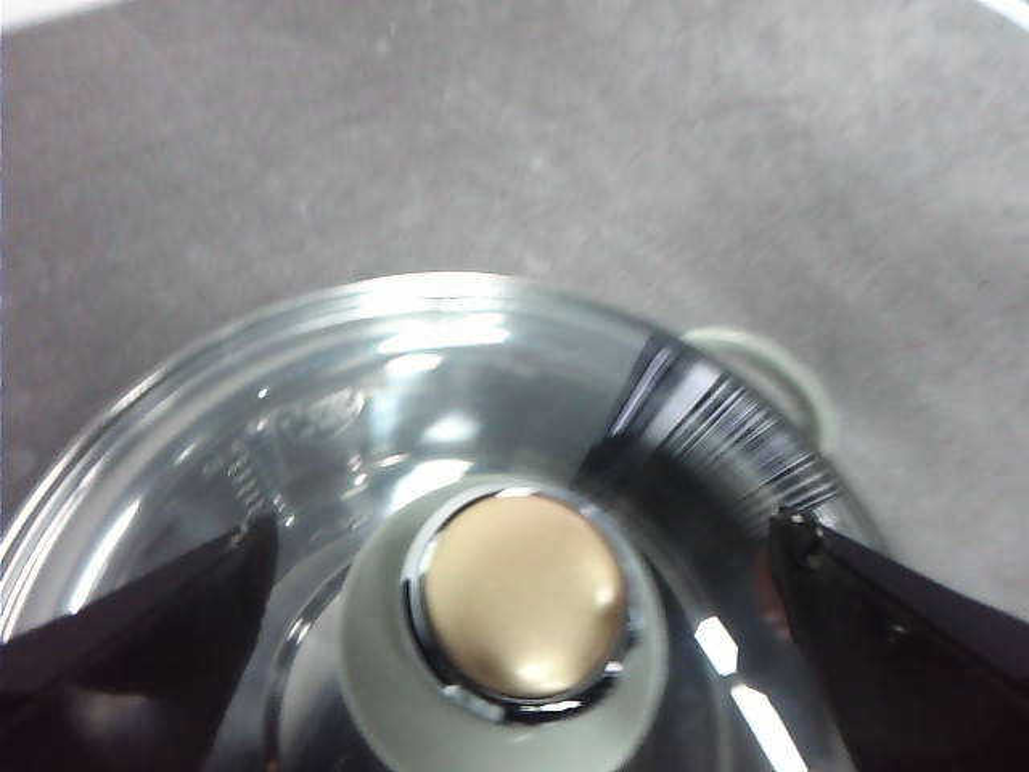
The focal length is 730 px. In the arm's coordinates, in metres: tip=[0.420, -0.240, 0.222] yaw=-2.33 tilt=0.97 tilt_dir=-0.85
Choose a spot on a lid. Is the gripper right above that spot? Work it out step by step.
Lid: at (520, 491)
Going straight down, the gripper lands at: (514, 569)
Gap right in the picture ≈ 0.001 m
Gap up in the picture ≈ 0.018 m
Picture right, in the arm's axes = (cos(yaw), sin(yaw)) = (cos(-2.33), sin(-2.33)) = (-0.688, -0.725)
Picture up, in the arm's axes = (-sin(yaw), cos(yaw)) = (0.725, -0.688)
Move = gap right * picture right + gap up * picture up = 0.001 * (-0.688, -0.725) + 0.018 * (0.725, -0.688) = (0.012, -0.013) m
Target = tip + move = (0.420, -0.240) + (0.012, -0.013) = (0.432, -0.253) m
Distance to move = sqrt(0.012^2 + (-0.013)^2) = 0.018 m
Lined up (within 0.02 m)? 0.018 < 0.02, so yes
